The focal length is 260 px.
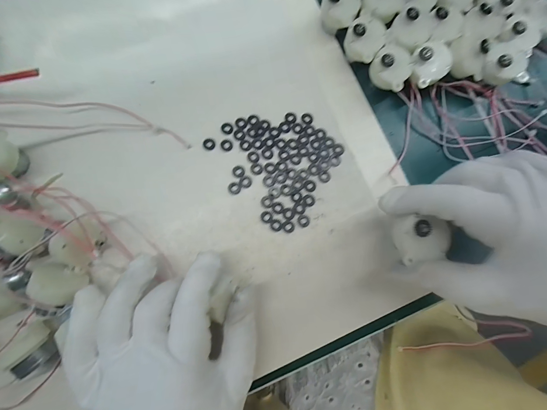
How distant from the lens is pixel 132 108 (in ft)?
0.713

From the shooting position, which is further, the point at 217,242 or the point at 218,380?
the point at 217,242

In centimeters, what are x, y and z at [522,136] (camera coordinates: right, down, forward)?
(22.9, -6.3, 23.7)

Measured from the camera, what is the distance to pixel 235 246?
0.689 feet

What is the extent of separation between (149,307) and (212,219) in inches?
3.08

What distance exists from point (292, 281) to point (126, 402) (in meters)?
0.126

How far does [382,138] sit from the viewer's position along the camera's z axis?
0.231 metres

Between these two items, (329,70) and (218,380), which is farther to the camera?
(329,70)

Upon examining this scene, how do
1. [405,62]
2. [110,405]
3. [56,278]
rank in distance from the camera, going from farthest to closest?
[405,62] > [56,278] > [110,405]

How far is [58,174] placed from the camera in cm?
21.1

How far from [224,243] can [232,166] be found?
0.065 m

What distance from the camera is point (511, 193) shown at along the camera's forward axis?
13.5cm

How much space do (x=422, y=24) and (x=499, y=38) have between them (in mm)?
67

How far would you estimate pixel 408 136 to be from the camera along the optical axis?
0.754 ft

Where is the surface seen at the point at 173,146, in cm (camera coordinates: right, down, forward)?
(-8.5, -4.9, 21.9)

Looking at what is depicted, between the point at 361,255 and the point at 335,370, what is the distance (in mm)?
109

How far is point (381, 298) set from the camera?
0.681 feet

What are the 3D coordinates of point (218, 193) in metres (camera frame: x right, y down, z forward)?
(-0.046, -0.010, 0.215)

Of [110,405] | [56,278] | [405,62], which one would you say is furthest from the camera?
[405,62]

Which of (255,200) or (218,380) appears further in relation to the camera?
(255,200)

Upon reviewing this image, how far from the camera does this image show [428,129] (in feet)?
0.777

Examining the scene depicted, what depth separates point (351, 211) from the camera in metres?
0.218

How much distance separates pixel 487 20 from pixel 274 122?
0.660 ft
